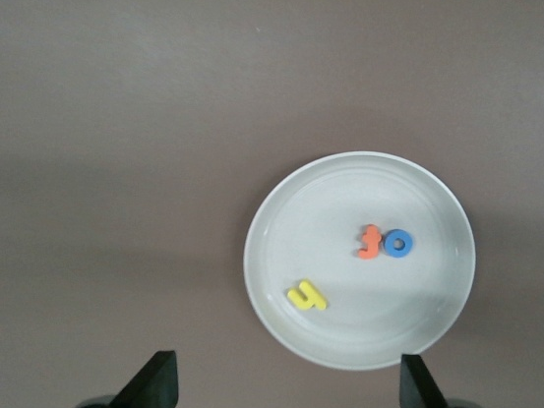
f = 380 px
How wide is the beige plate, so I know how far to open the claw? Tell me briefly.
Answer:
The real width of the beige plate is roughly 0.199 m.
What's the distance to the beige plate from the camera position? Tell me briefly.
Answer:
The estimated depth of the beige plate from the camera is 0.335 m.
